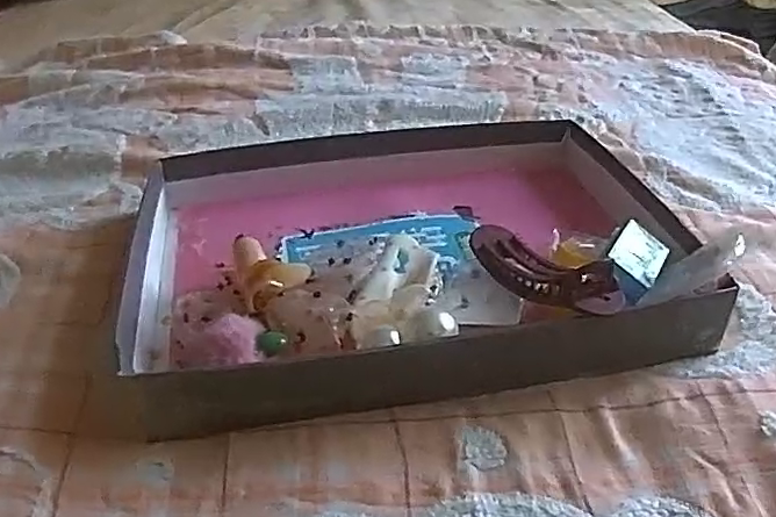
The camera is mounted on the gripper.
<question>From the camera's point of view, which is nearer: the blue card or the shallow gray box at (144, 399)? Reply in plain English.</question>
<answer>Closer: the shallow gray box</answer>
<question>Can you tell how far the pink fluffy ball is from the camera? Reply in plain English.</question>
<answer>Estimated at 30.4 cm.</answer>
